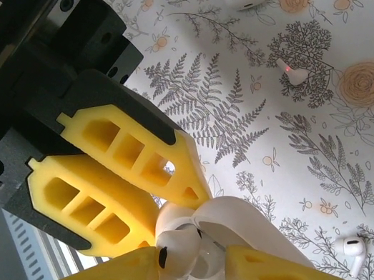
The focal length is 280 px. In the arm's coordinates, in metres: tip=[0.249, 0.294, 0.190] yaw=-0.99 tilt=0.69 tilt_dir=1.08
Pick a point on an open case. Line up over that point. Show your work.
Open case: pixel (259, 231)
Spot straight below the gripper: (192, 259)
Offset right in the image ≈ 0.023 m
Offset up in the image ≈ 0.010 m
Image right, in the arm's axes = (cos(yaw), sin(yaw)) = (cos(-0.99), sin(-0.99)) = (0.549, -0.836)
Image up, in the arm's axes = (-sin(yaw), cos(yaw)) = (0.836, 0.549)
Move = offset right * image right + offset up * image up = 0.023 * (0.549, -0.836) + 0.010 * (0.836, 0.549) = (0.021, -0.014) m
Target = tip + move = (0.249, 0.294) + (0.021, -0.014) = (0.270, 0.280) m
Distance to move = sqrt(0.021^2 + (-0.014)^2) = 0.025 m
Already lined up (within 0.02 m)? 0.025 >= 0.02, so no
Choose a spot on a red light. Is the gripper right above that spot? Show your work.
Red light: pixel (287, 69)
Spot straight below the gripper: (192, 259)
Offset right in the image ≈ 0.033 m
Offset up in the image ≈ 0.132 m
Image right, in the arm's axes = (cos(yaw), sin(yaw)) = (cos(-0.99), sin(-0.99)) = (0.549, -0.836)
Image up, in the arm's axes = (-sin(yaw), cos(yaw)) = (0.836, 0.549)
Move = offset right * image right + offset up * image up = 0.033 * (0.549, -0.836) + 0.132 * (0.836, 0.549) = (0.128, 0.045) m
Target = tip + move = (0.249, 0.294) + (0.128, 0.045) = (0.377, 0.339) m
Distance to move = sqrt(0.128^2 + 0.045^2) = 0.136 m
Lined up (within 0.02 m)? 0.136 >= 0.02, so no
